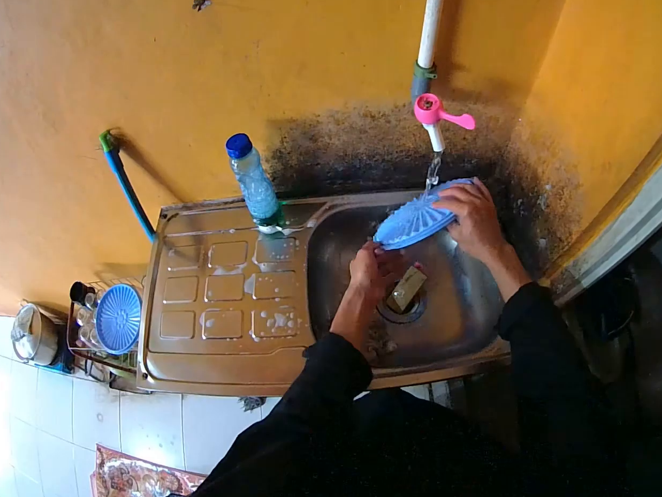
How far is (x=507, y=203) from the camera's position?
60.8cm

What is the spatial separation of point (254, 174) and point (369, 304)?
0.289m

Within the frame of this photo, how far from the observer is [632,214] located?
0.968 feet

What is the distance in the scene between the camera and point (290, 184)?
656 millimetres

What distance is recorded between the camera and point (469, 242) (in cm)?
43.2

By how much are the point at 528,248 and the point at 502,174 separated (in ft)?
0.565

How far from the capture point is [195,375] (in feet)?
1.721

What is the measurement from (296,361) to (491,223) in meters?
0.373

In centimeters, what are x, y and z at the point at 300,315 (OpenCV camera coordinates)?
(-5.4, 11.6, 56.6)

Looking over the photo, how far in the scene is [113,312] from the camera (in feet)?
2.640

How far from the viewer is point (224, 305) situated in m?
0.583

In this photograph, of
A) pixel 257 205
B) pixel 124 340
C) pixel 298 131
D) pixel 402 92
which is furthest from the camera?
pixel 124 340

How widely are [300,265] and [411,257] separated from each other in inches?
10.34

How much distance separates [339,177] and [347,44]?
0.943 ft

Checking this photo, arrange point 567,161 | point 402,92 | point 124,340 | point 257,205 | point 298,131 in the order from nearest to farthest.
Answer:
point 567,161 → point 402,92 → point 298,131 → point 257,205 → point 124,340

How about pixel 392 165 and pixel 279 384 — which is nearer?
pixel 279 384

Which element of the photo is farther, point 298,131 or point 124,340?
point 124,340

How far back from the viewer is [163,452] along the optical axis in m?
1.190

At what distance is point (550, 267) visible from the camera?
1.549 feet

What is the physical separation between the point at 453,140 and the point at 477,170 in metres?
0.115

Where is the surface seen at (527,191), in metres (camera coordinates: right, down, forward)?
(0.361, -0.104, 0.527)

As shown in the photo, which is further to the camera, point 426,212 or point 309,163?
point 309,163

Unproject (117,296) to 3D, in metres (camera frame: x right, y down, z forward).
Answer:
(-0.639, 0.146, 0.822)
